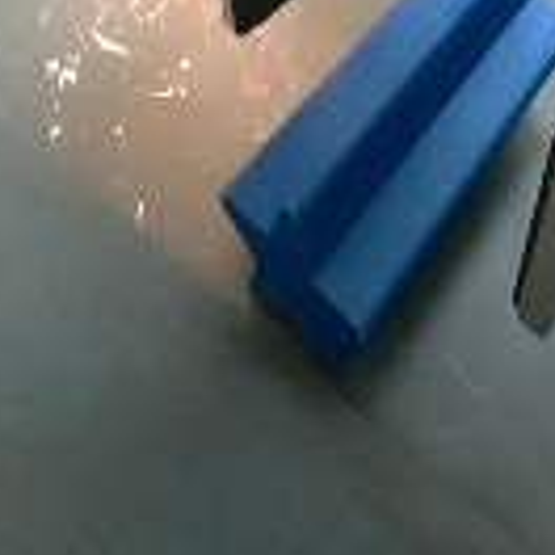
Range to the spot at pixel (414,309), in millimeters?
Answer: 172 mm.
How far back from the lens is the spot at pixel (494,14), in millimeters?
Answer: 166 mm.
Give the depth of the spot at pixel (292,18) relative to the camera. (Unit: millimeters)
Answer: 216 mm.
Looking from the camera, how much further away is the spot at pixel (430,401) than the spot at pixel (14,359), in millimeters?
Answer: 51 mm.
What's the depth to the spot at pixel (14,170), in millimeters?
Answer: 165 mm.
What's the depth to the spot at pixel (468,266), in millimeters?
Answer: 177 mm.
